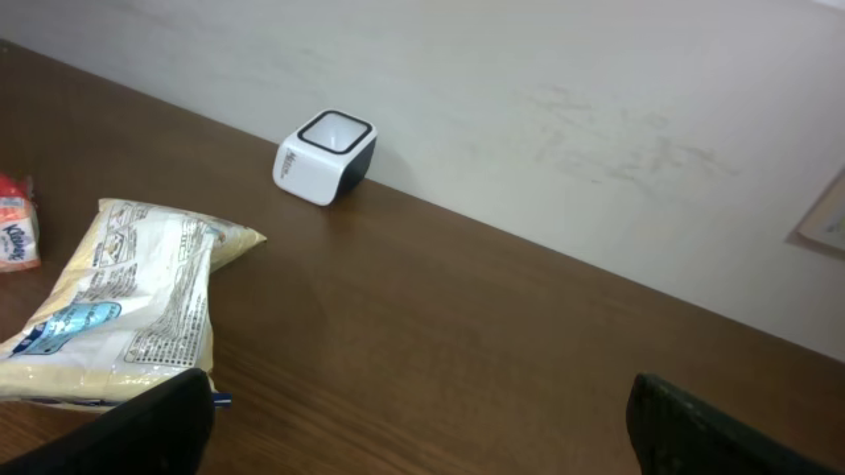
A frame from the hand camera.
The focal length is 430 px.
Operator: The orange snack pack near (24,226) — depth? Use m.
Robot: 0.310
Operator: left or right of the jaws: the orange snack pack near (24,226)
Robot: left
